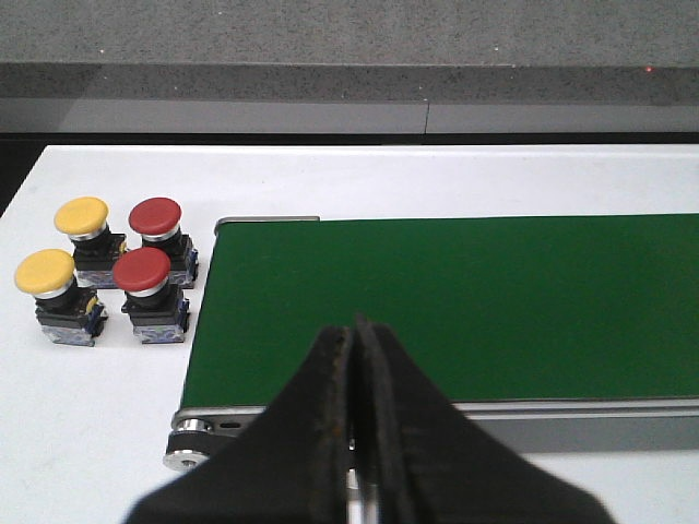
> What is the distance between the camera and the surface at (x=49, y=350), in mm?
406 millimetres
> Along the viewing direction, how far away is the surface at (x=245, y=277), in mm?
369 millimetres
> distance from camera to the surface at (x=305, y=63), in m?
0.516 metres
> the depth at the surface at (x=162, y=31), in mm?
559 millimetres
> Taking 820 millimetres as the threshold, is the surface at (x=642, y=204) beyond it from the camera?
No
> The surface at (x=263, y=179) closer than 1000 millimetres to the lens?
Yes
